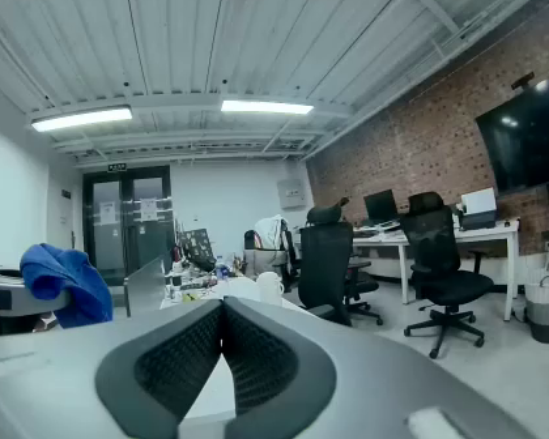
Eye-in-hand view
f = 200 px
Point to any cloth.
(64, 284)
